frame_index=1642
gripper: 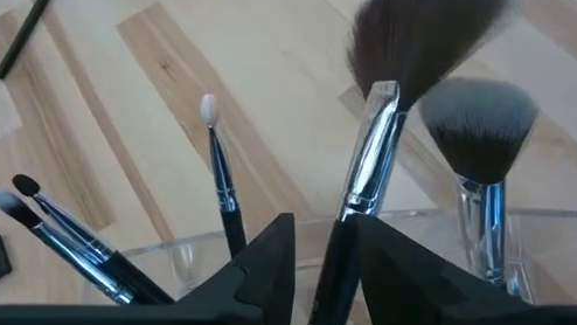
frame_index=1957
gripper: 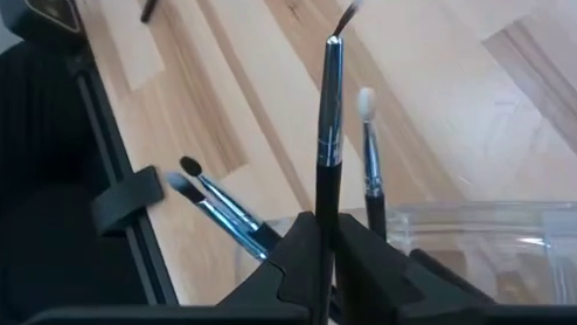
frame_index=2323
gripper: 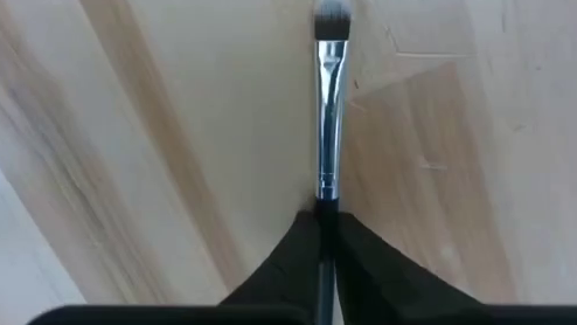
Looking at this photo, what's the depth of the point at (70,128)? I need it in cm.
7.7 cm from the camera.
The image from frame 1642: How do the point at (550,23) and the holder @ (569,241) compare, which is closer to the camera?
I'd say the holder @ (569,241).
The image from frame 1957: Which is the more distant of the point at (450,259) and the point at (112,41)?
The point at (112,41) lies farther out.
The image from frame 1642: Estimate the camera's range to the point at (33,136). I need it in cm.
That's 25.3 cm.
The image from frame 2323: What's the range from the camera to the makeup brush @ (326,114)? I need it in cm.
7.7 cm or so.
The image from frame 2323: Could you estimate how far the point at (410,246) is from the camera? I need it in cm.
The depth is 8.9 cm.
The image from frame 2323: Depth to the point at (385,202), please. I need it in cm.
Around 8.4 cm.
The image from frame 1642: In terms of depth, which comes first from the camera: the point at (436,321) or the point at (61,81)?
It's the point at (436,321).
